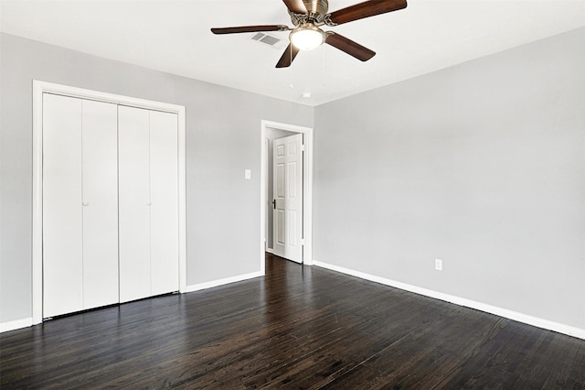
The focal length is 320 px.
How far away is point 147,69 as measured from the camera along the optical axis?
3.37 metres

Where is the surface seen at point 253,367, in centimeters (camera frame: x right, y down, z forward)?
(-27, 118, 216)

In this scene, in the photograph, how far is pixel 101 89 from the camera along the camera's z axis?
3094 millimetres

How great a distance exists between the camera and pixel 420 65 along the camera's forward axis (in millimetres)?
3293

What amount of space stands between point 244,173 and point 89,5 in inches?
92.1

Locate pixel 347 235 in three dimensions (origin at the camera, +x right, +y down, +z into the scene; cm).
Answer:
(78, 57, 444)

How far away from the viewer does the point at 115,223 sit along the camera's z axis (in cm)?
325

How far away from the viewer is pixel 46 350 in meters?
2.38

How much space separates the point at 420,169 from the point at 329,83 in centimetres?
149

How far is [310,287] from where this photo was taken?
3844mm

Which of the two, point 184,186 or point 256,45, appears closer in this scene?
point 256,45

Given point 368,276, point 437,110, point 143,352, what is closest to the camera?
point 143,352

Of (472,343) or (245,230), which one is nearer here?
(472,343)

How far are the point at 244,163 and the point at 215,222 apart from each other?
0.87m

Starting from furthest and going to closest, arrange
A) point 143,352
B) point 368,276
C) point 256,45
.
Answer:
point 368,276 → point 256,45 → point 143,352

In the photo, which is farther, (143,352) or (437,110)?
(437,110)

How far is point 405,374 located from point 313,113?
380cm

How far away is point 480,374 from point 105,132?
3775 mm

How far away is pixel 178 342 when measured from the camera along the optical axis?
2506mm

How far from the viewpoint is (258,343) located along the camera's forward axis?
2482 millimetres

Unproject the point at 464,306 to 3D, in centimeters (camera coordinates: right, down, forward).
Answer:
(177, 114, 324)

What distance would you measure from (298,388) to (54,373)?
1626mm

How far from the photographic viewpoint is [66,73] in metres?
2.91
